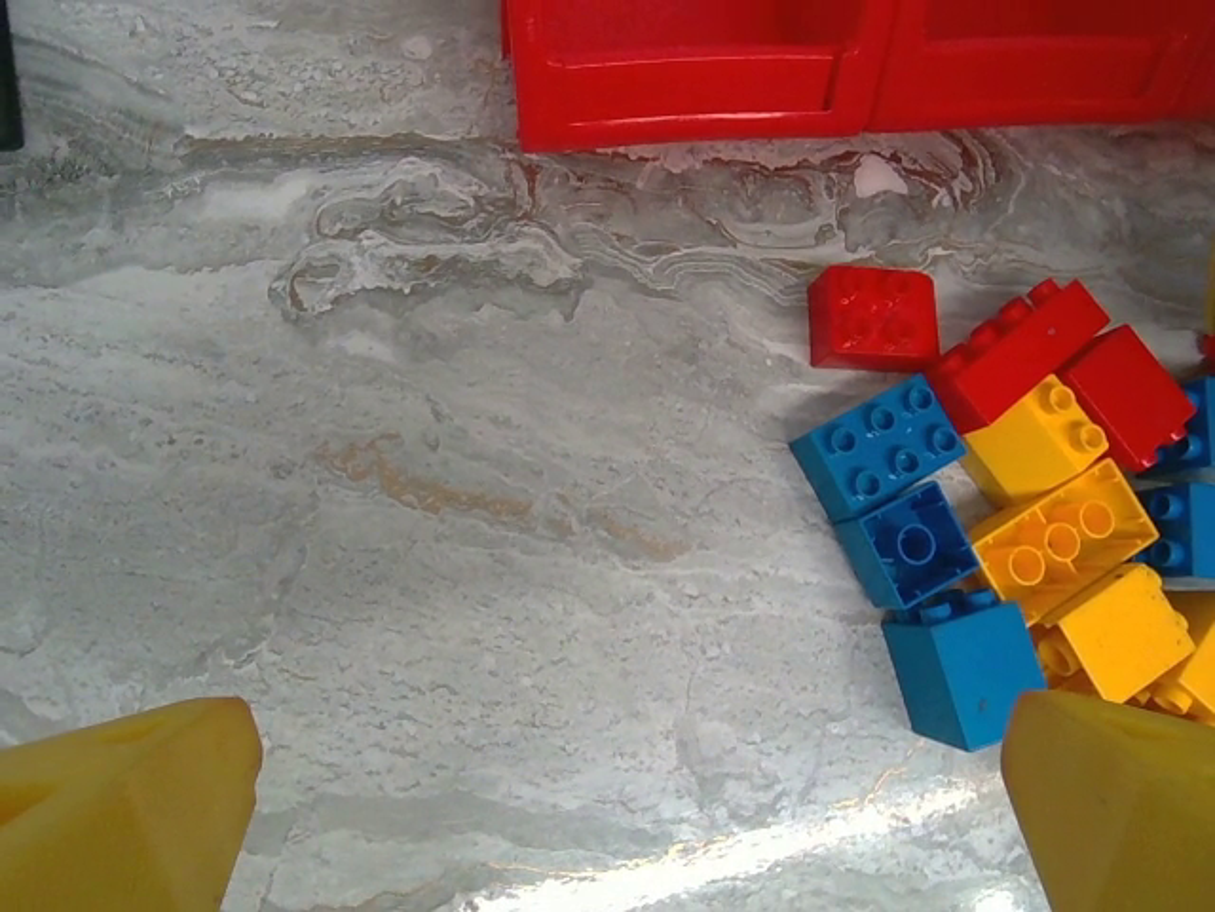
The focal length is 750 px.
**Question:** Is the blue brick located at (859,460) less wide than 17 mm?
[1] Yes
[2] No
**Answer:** 2

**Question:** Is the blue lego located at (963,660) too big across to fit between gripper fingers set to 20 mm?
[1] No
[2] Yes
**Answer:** 2

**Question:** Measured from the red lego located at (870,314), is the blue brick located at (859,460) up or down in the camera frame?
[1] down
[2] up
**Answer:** 1

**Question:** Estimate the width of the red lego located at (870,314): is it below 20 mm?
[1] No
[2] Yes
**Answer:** 1

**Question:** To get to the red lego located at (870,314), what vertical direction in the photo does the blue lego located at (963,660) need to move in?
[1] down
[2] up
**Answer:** 2

